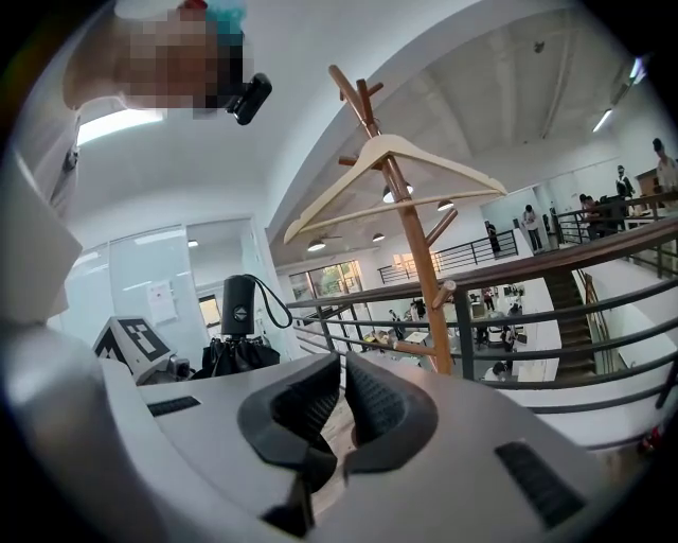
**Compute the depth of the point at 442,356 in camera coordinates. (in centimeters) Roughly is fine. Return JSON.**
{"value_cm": 28}

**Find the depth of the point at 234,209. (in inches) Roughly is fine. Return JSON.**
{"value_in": 75}

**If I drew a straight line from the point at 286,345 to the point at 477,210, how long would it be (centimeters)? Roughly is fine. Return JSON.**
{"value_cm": 653}

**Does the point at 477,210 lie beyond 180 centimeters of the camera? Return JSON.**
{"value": true}

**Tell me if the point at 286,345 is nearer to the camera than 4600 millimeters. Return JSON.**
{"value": true}

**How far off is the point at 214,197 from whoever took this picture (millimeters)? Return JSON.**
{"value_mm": 1736}

